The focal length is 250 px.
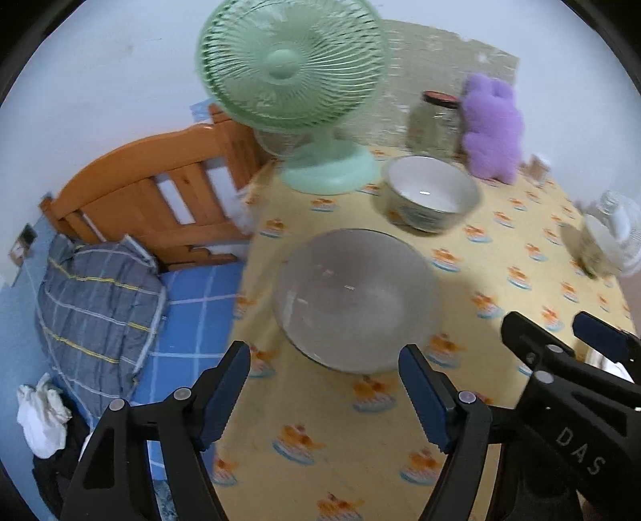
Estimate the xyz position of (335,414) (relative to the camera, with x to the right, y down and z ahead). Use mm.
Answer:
(11, 118, 194)

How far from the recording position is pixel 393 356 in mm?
159

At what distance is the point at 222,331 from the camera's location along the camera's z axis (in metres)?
0.56

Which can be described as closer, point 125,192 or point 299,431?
point 299,431

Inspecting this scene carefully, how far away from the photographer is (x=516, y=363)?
19.5 cm

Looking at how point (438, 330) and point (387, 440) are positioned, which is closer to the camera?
point (387, 440)

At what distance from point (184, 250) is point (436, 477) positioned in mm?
830

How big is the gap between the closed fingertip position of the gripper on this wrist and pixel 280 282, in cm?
7.5

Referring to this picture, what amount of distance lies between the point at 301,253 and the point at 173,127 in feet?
1.57

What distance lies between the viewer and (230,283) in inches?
25.10

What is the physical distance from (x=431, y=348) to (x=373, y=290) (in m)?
0.08

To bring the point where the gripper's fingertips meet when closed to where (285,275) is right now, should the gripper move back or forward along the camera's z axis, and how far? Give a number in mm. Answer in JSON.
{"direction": "forward", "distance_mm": 63}

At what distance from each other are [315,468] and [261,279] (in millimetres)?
206

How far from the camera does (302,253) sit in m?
0.21

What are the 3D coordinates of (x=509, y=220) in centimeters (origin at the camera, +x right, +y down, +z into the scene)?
(31.0, -9.9, 31.4)

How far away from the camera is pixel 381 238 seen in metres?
0.21

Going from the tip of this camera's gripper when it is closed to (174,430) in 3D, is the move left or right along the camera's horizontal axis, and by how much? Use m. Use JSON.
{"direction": "left", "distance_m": 0.044}

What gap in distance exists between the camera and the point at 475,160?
360 millimetres

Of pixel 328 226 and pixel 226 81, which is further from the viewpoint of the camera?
pixel 328 226

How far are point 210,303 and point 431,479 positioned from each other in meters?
0.61

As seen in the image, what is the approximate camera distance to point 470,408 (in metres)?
0.06

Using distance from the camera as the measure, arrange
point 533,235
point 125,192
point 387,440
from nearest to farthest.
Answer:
point 387,440
point 533,235
point 125,192

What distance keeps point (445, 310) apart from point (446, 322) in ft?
0.04

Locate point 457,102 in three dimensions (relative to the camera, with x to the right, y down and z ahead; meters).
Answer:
(0.230, -0.302, 0.292)

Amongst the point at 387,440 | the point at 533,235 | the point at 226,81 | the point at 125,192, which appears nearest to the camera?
the point at 387,440

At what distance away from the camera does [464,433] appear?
0.05 meters

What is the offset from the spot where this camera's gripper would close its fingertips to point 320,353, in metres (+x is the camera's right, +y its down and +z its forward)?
(-0.001, 0.016, 0.033)
